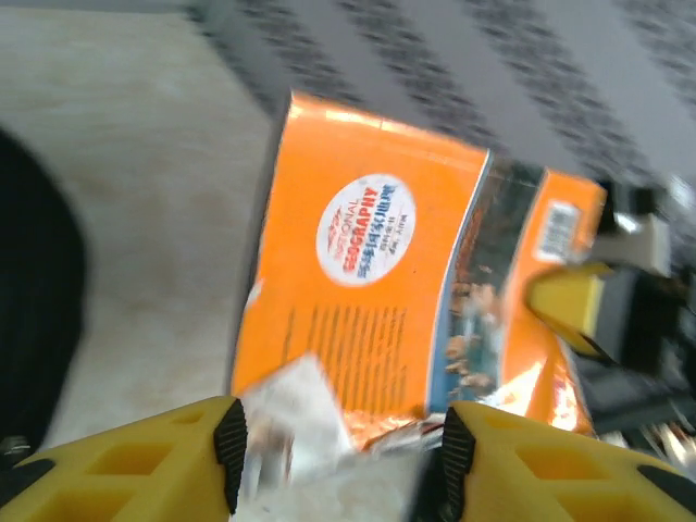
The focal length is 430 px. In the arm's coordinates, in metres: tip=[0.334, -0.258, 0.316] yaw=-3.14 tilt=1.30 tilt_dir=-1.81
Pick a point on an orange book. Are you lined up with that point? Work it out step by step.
Orange book: pixel (405, 238)
Where the gripper would land, going straight down: below the picture
Error right in the picture ≈ 0.050 m
Error up in the picture ≈ 0.105 m
Picture right, in the arm's axes = (cos(yaw), sin(yaw)) = (cos(-3.14), sin(-3.14)) = (-1.000, -0.002)
Picture up, in the arm's axes = (-sin(yaw), cos(yaw)) = (0.002, -1.000)
Move = error right × picture right + error up × picture up = 0.050 × (-1.000, -0.002) + 0.105 × (0.002, -1.000) = (-0.050, -0.105) m
Target = tip + move = (0.334, -0.258) + (-0.050, -0.105) = (0.284, -0.363) m
Length of the move = √((-0.050)² + (-0.105)²) = 0.116 m
Lined up (within 0.02 m)? 0.116 ≥ 0.02, so no
